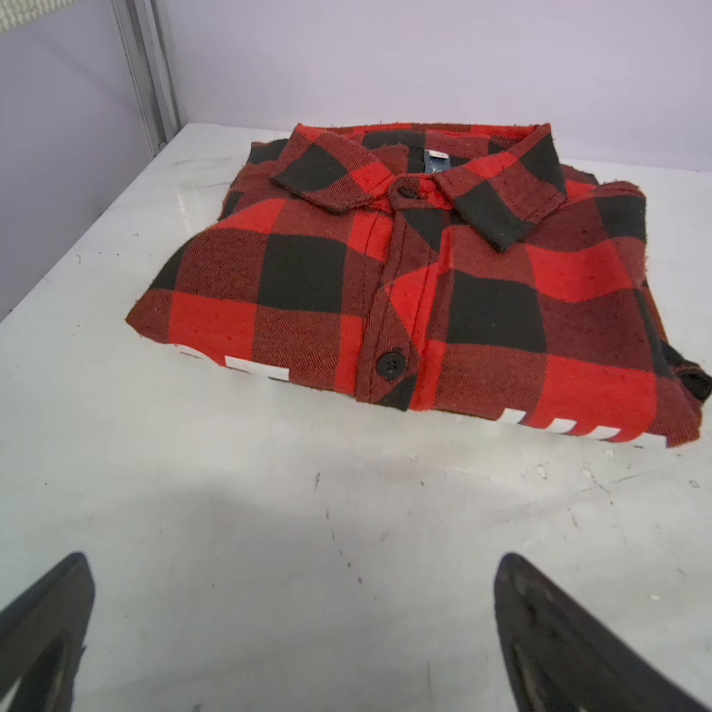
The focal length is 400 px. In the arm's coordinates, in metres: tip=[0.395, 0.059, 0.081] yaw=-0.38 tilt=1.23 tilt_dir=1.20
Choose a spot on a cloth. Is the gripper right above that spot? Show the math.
Cloth: pixel (396, 285)
Going straight down, the gripper lands at: (302, 639)
Gap right in the image: about 0.044 m
Gap up in the image: about 0.109 m
Image right, in the arm's axes = (cos(yaw), sin(yaw)) = (cos(-0.38), sin(-0.38)) = (0.929, -0.371)
Image up, in the arm's axes = (-sin(yaw), cos(yaw)) = (0.371, 0.929)
Move = gap right * image right + gap up * image up = 0.044 * (0.929, -0.371) + 0.109 * (0.371, 0.929) = (0.081, 0.085) m
New position = tip + move = (0.395, 0.059) + (0.081, 0.085) = (0.476, 0.144) m
Distance to move = sqrt(0.081^2 + 0.085^2) = 0.117 m
Lined up (within 0.02 m)? 0.117 >= 0.02, so no
